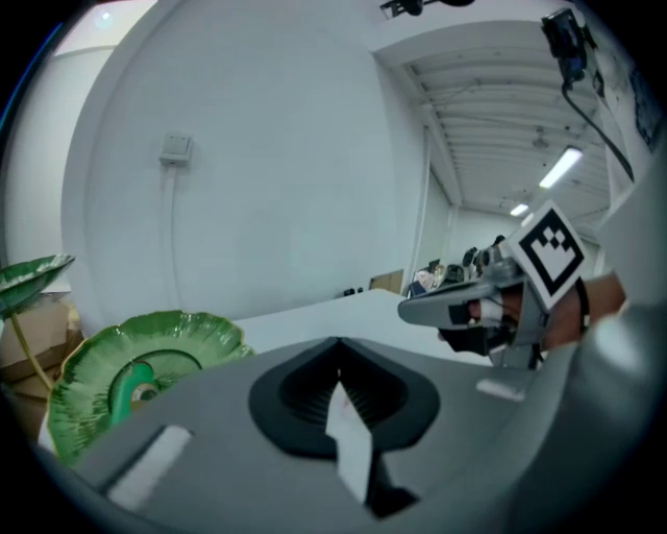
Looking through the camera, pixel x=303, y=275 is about 68.6 centimetres away.
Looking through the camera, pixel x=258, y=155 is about 44.2 centimetres away.
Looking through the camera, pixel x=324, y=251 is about 74.2 centimetres away.
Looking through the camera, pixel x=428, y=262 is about 306.4 centimetres away.
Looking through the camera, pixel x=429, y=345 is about 38.6 centimetres away.
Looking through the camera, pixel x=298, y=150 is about 53.0 centimetres away.
